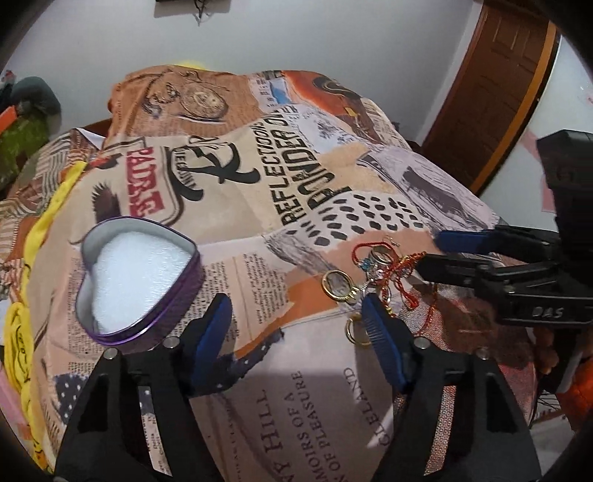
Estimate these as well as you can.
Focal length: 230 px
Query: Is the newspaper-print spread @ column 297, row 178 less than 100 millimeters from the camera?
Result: nope
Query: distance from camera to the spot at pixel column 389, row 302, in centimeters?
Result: Roughly 13.6 centimeters.
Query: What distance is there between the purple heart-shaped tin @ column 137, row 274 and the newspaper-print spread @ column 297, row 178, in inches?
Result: approx 7.5 inches
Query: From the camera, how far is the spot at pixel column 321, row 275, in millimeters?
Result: The camera is 141 millimeters from the spot at pixel column 321, row 275.
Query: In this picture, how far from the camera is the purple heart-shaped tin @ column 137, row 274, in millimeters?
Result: Estimated at 129 millimeters.
